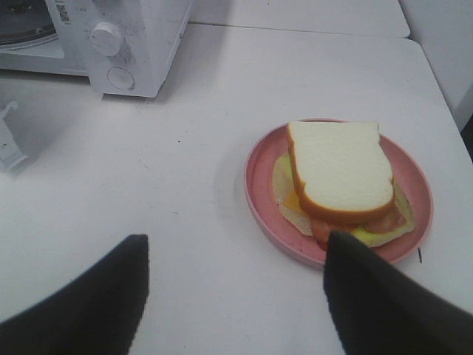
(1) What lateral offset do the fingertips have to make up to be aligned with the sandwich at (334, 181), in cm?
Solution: About 10.8 cm right.
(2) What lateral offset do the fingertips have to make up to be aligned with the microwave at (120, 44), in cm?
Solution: About 13.2 cm left.
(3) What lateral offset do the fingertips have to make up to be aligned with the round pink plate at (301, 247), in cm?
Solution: About 7.3 cm right.
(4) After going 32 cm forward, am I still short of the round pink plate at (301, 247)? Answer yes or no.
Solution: no
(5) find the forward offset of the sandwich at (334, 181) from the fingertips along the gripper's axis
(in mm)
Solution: 252 mm more.
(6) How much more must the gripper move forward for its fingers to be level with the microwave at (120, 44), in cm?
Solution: That'd be 37.2 cm.
